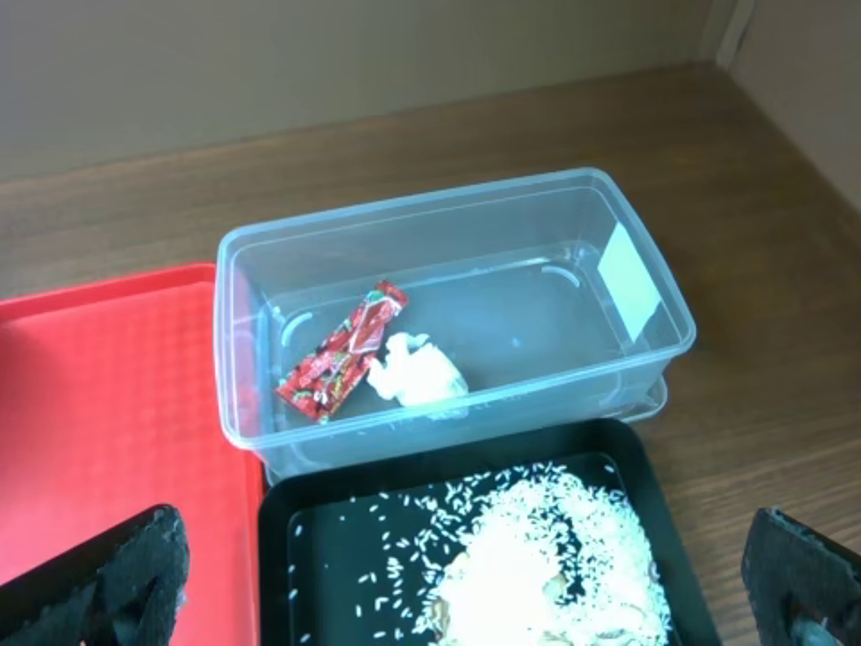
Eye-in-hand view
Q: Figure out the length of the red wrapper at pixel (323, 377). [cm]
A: 13.0 cm
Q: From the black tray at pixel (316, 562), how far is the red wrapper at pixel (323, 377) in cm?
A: 13.6 cm
